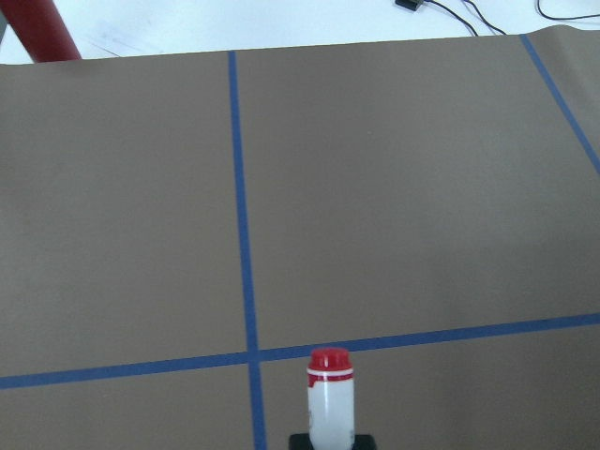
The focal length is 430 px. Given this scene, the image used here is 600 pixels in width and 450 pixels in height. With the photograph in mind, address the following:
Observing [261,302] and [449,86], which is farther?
[449,86]

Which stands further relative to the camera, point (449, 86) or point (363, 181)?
point (449, 86)

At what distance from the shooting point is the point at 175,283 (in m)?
0.419

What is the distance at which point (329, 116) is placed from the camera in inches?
21.35

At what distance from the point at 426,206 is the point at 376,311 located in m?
0.137

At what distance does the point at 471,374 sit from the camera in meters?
0.380

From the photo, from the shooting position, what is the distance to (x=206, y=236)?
447 mm

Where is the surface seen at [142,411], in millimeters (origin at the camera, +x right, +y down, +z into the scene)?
(-129, 152, 358)

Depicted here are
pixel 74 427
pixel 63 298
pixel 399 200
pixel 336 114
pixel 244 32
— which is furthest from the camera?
pixel 244 32

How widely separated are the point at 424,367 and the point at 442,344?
0.029m

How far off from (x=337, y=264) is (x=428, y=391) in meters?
0.140

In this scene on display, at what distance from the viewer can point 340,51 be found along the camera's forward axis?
1.999 ft

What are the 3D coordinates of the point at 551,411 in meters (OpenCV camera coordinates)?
(0.212, 0.156, 0.366)

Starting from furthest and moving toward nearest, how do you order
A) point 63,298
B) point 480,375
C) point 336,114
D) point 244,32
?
1. point 244,32
2. point 336,114
3. point 63,298
4. point 480,375

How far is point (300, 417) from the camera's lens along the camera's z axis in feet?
1.177

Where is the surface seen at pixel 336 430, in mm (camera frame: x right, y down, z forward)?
(12, 70, 150)

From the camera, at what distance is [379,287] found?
16.61 inches

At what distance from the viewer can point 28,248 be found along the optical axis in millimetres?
435

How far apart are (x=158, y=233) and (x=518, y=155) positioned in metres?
0.420

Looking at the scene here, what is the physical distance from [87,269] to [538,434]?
42.9 cm

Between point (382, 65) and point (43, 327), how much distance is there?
50.8 cm

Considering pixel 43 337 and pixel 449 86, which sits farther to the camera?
pixel 449 86

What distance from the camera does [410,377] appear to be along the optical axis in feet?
1.239
